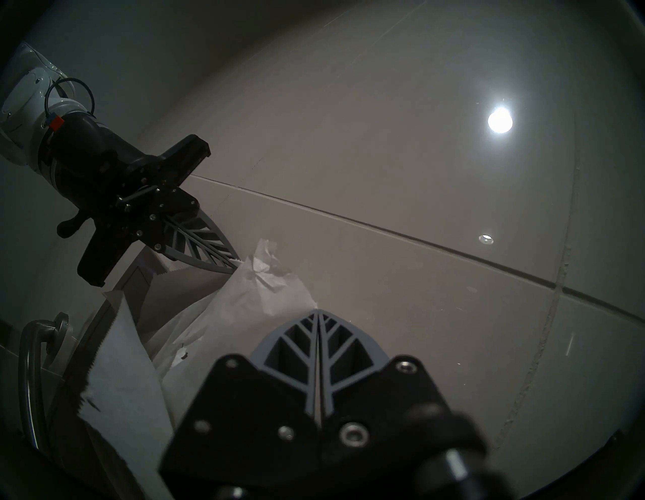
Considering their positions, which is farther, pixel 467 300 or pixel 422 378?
pixel 467 300

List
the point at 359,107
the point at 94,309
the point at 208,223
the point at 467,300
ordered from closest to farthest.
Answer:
the point at 467,300 → the point at 208,223 → the point at 359,107 → the point at 94,309

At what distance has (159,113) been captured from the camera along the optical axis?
104.2 centimetres

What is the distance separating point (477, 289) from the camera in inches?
4.70

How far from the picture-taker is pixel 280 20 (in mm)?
1122

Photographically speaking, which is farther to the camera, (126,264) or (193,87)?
(193,87)

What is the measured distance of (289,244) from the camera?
0.196m

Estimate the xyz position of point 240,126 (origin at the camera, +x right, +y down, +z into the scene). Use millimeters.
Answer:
(-132, -206, 398)

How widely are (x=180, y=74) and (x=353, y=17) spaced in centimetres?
91.8

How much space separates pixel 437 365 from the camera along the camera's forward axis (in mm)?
110

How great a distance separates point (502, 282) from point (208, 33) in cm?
153.8

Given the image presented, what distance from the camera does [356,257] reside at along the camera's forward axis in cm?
16.2

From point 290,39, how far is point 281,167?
0.695m

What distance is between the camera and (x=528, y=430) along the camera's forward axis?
0.253 feet

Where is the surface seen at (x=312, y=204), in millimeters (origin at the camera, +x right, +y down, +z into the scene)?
(-5, -37, 210)

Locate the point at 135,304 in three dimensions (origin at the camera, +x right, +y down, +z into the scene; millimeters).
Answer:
(-194, 60, 239)

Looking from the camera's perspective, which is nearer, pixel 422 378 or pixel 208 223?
pixel 422 378

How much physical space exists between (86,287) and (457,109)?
57.9 centimetres

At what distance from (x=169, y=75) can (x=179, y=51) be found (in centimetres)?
12.5

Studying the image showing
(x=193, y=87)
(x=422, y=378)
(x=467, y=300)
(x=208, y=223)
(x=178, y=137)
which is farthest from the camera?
(x=193, y=87)

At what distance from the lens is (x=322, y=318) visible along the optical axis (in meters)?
0.117

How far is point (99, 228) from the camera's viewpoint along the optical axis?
159 mm

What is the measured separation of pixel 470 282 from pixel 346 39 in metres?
0.550
